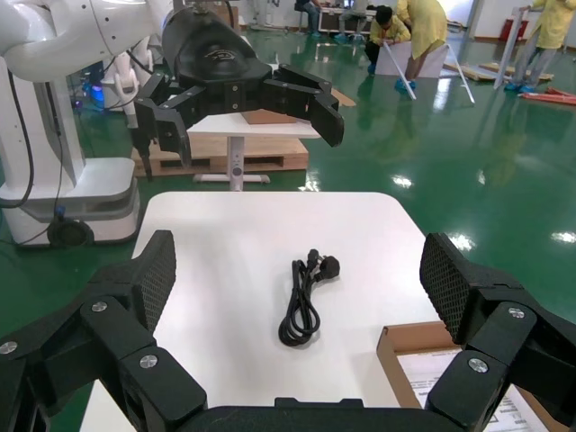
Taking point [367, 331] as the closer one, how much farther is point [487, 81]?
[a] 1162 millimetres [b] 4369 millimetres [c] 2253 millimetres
[b] 4369 millimetres

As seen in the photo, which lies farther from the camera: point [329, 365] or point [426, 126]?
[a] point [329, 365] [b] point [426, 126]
[b] point [426, 126]

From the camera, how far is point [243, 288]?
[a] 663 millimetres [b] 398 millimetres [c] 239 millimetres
[a] 663 millimetres

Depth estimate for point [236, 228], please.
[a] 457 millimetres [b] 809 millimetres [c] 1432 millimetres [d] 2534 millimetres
[b] 809 millimetres

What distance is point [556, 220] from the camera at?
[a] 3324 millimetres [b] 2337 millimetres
[b] 2337 millimetres

